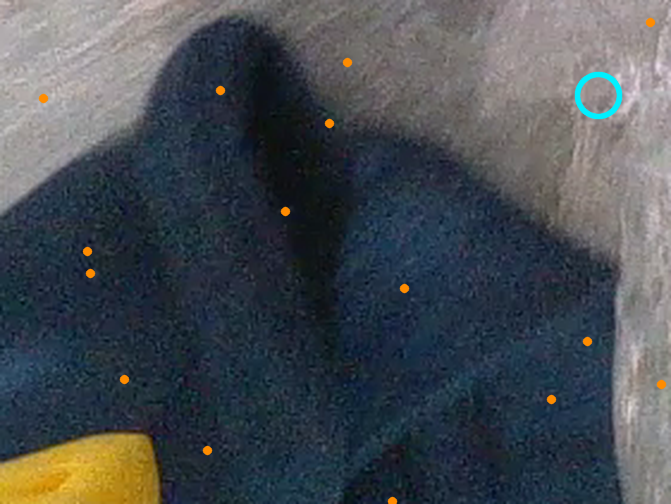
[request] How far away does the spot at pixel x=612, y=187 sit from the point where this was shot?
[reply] Roughly 128 millimeters from the viewpoint.
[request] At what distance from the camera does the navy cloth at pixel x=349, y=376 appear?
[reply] Close to 132 millimeters.
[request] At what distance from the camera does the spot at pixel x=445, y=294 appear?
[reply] Roughly 129 millimeters.
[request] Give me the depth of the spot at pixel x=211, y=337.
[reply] I'd estimate 128 millimeters.
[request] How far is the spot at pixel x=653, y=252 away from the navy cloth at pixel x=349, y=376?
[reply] Just about 46 millimeters.
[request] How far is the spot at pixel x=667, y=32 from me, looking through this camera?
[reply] The spot at pixel x=667, y=32 sits about 121 millimeters away.
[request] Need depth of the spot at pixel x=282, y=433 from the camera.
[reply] That's 129 millimeters.
